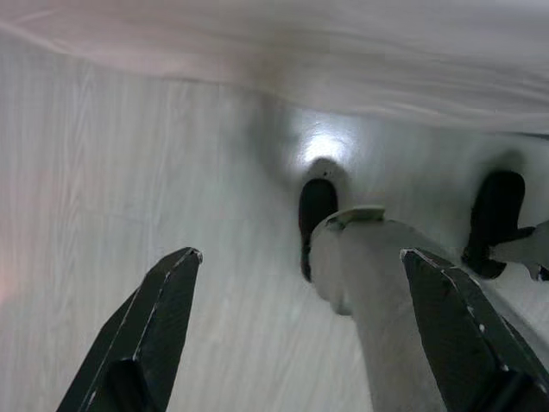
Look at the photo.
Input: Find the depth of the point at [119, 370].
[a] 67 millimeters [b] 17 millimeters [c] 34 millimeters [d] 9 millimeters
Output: a
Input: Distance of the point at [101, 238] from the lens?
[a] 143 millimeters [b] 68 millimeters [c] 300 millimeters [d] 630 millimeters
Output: d
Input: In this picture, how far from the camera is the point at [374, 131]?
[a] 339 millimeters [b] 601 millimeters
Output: b
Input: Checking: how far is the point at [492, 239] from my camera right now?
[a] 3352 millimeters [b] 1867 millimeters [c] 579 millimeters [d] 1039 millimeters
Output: c
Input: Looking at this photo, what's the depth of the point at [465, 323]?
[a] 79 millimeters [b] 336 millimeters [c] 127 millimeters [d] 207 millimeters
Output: a
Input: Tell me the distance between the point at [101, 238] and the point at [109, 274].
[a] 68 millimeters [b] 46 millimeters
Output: a
